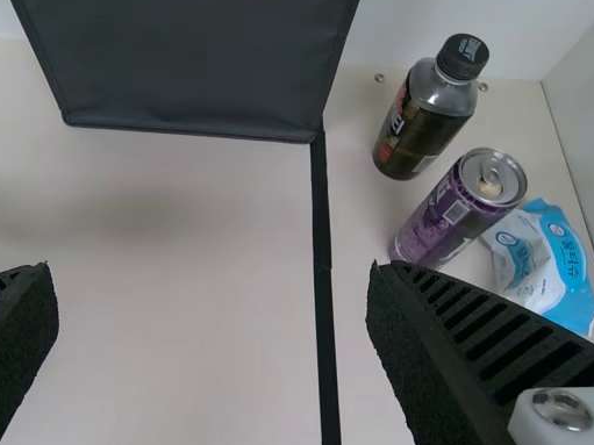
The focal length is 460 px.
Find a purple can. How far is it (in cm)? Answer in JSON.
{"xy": [453, 213], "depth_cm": 37.1}
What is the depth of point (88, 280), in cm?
45.2
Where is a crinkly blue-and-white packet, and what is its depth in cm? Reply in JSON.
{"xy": [546, 265], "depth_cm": 41.6}
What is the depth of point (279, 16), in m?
0.404
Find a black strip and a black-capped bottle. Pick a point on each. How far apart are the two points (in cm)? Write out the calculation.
Black strip: at (323, 258), depth ≈ 48.1 cm
Black-capped bottle: at (428, 113), depth ≈ 43.0 cm
Gap in the image plane ≈ 16.6 cm
Depth gap = 48.1 − 43.0 = 5.1 cm
Straight-line distance = √(gap in the image plane² + depth gap²) = √(16.6² + 5.1²) = 17.4 cm
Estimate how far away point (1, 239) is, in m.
0.464
